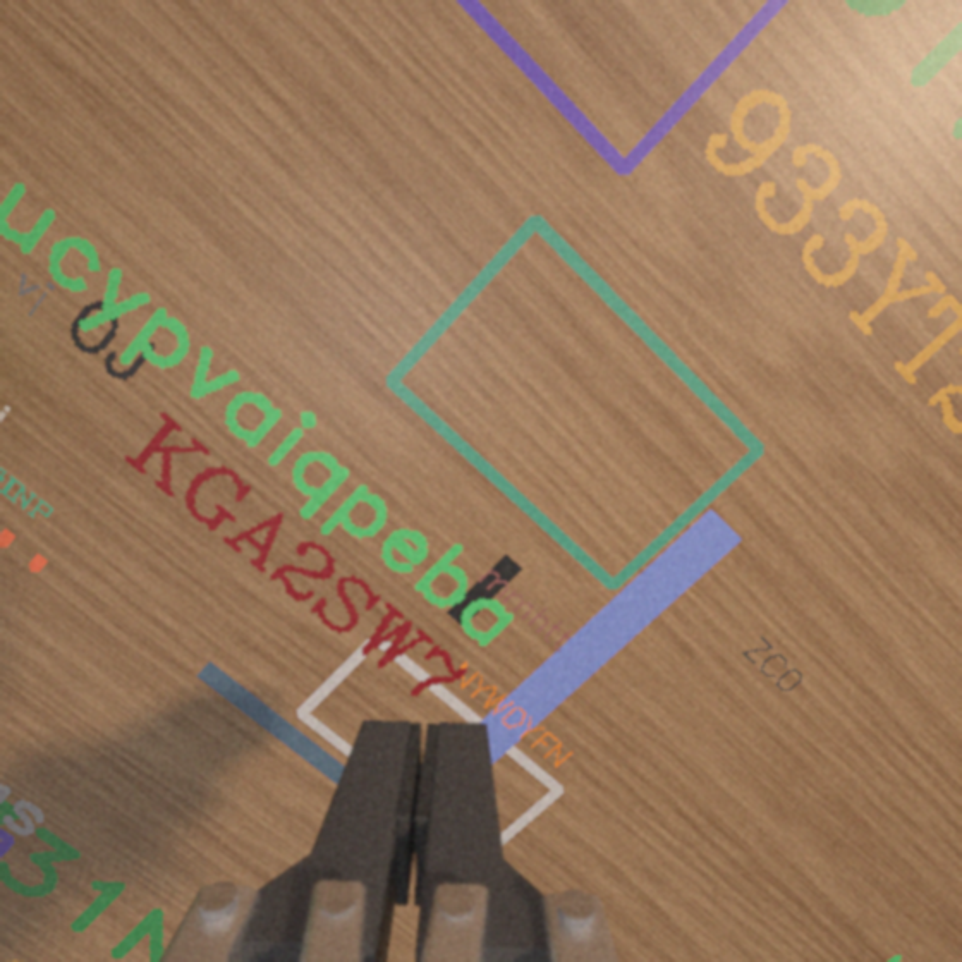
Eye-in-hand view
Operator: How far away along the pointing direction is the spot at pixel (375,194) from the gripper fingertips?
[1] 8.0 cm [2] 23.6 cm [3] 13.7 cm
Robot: [1] 8.0 cm
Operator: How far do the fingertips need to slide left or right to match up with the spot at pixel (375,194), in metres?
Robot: Left 0.017 m.
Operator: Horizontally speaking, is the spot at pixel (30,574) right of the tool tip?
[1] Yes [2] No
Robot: [2] No
